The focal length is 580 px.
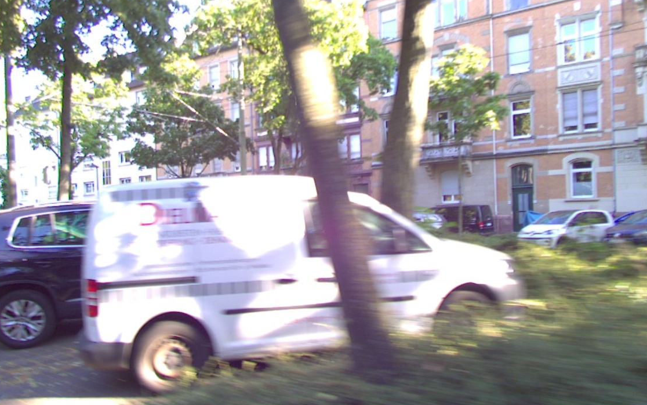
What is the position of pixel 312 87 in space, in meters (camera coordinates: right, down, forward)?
(-0.06, -0.61, 3.18)

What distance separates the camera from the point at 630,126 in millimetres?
31141

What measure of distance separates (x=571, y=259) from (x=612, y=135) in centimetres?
2715

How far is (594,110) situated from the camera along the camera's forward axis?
32540 mm

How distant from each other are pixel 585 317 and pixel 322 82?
4259 mm

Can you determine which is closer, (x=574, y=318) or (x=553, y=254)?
(x=574, y=318)

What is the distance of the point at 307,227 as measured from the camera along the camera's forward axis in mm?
5001

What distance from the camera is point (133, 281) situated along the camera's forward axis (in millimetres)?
4639

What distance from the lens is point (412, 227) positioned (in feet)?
20.3

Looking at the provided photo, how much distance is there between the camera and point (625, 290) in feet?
20.6

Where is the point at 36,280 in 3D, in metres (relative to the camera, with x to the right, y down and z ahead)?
(-3.37, 0.89, 6.68)

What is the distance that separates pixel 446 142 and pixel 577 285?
30.1 metres

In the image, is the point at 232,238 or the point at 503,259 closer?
the point at 232,238

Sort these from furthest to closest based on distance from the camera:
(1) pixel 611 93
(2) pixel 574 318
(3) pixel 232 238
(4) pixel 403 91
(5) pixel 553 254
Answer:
(1) pixel 611 93
(4) pixel 403 91
(5) pixel 553 254
(2) pixel 574 318
(3) pixel 232 238

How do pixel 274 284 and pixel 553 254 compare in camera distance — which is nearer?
pixel 274 284

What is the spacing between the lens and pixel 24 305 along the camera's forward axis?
22.2ft

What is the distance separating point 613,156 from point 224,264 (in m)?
31.7

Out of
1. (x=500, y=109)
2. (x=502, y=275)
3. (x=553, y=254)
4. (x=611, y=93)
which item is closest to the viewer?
(x=502, y=275)

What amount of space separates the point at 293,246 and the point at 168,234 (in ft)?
3.41

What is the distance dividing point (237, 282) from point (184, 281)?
17.3 inches

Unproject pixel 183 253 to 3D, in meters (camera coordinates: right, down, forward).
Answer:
(-1.16, 0.42, 4.74)

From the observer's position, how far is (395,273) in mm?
5121

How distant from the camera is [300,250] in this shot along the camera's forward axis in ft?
16.3
